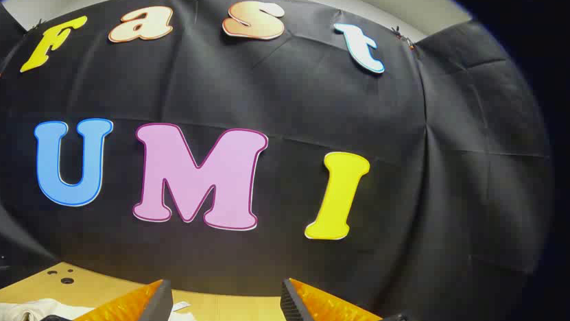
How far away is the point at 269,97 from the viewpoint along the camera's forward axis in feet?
2.002

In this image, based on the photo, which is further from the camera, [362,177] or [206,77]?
[362,177]

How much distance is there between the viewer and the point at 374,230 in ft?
2.339

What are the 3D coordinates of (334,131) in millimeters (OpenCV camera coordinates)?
(153, -101, 659)

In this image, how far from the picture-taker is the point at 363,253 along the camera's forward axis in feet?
2.330

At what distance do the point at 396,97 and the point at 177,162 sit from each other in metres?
0.800

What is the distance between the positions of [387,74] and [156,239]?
1.043 metres

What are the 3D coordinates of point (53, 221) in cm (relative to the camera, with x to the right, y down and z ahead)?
(-74.7, 20.6, 39.2)

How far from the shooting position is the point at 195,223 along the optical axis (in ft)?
1.844

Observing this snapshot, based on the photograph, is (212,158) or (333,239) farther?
(333,239)

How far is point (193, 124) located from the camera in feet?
1.824

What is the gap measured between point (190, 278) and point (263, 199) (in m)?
0.386

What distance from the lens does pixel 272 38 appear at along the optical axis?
62.1 cm

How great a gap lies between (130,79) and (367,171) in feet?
2.631

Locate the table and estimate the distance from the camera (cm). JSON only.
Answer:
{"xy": [226, 310], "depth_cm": 51.0}

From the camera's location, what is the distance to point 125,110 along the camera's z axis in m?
0.506

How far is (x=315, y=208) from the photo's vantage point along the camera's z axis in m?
0.651
